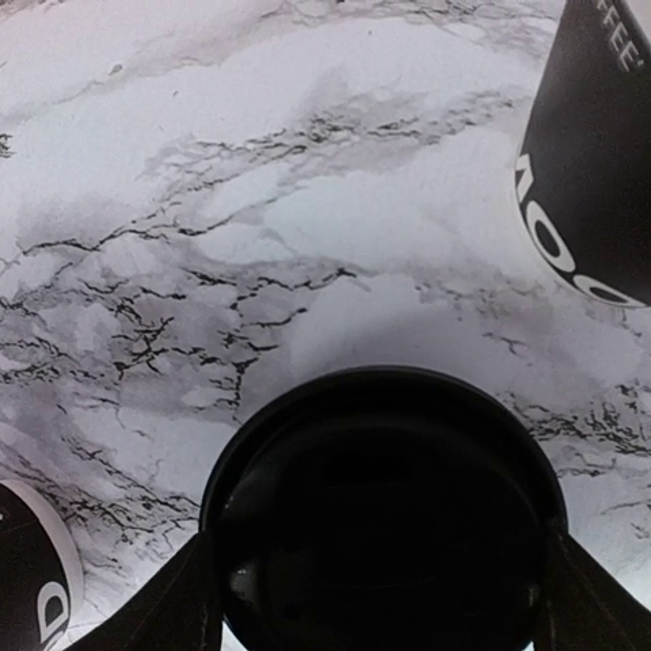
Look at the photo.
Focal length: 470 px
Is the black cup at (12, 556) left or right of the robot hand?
left

